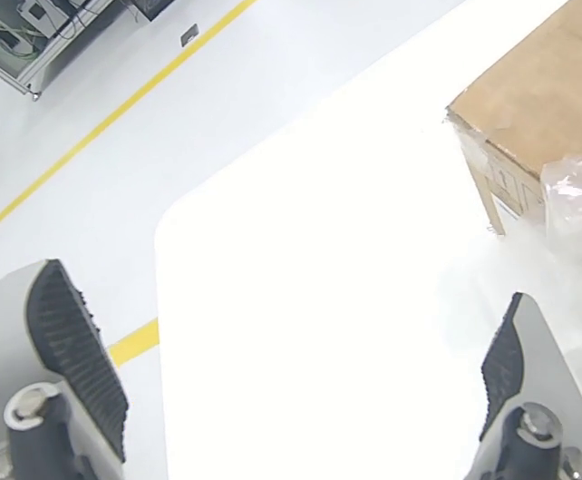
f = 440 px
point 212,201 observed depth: 0.611 metres
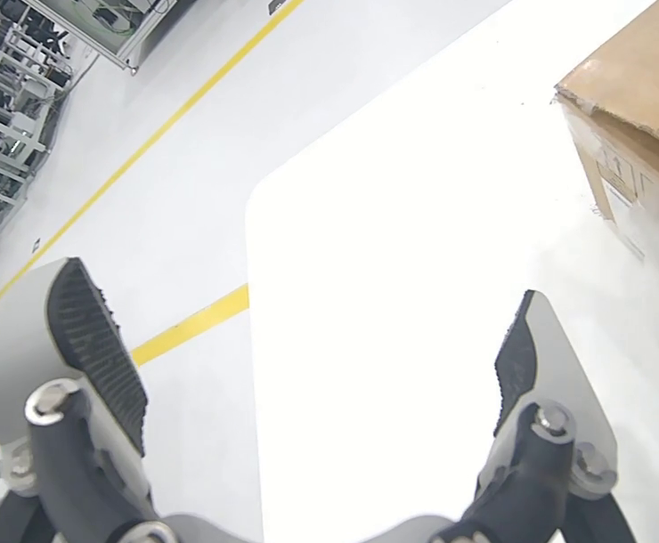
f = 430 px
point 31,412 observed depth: 0.068 metres
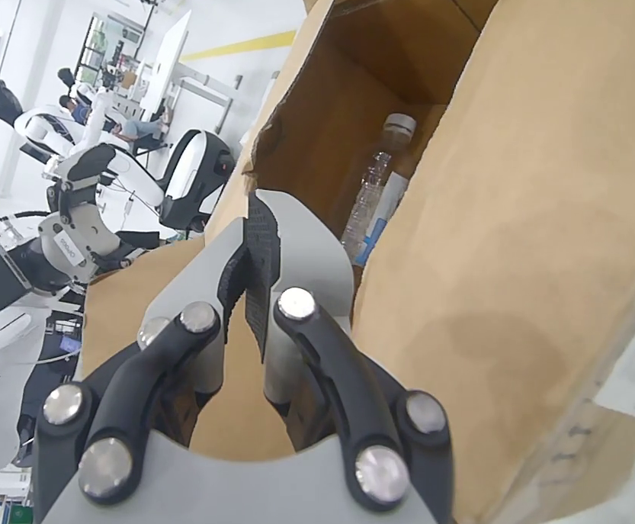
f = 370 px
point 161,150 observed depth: 4.228 metres
